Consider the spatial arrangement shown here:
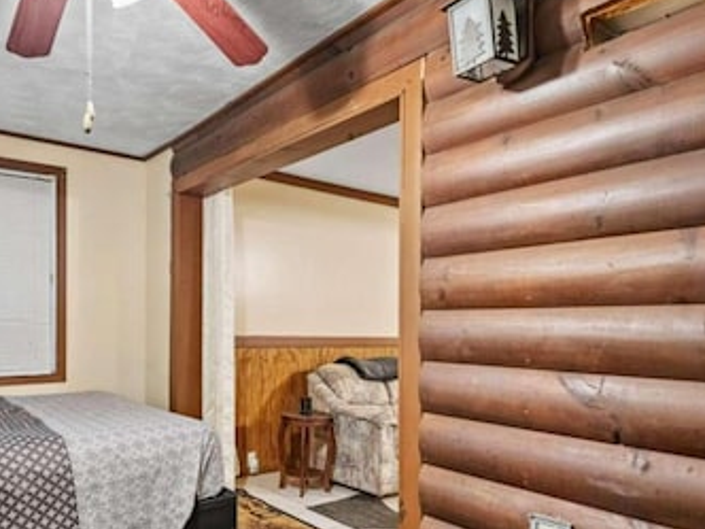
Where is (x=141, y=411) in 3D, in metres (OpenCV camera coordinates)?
(-1.17, 0.81, 2.77)

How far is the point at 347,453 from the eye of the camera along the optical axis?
4.18 metres

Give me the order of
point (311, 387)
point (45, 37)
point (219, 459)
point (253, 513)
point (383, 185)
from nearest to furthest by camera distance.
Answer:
1. point (45, 37)
2. point (219, 459)
3. point (253, 513)
4. point (311, 387)
5. point (383, 185)

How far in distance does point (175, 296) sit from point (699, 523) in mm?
3065

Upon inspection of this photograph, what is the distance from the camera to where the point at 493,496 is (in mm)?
1785

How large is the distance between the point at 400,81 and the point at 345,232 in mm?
3161

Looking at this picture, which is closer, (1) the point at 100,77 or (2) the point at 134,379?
(1) the point at 100,77

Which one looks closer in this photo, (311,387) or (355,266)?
(311,387)

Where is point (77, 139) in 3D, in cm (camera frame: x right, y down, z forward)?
(-191, -86, 360)

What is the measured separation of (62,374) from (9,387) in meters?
0.35

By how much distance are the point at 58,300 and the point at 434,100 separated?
287cm

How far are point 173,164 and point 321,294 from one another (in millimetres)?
1933

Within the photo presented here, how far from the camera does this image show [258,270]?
4618 millimetres

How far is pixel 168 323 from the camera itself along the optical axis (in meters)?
3.68

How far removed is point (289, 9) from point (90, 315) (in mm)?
2591

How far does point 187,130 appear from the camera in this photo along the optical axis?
354 cm

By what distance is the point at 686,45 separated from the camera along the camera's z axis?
5.15ft

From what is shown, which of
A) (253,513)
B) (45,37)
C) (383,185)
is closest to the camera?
(45,37)

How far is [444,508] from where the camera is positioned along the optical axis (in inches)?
74.9

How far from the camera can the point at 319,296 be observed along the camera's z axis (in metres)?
5.10

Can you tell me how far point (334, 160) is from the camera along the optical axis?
4491 millimetres

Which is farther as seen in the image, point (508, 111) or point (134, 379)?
point (134, 379)

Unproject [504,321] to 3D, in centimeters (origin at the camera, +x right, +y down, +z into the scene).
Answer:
(46, 19, 183)
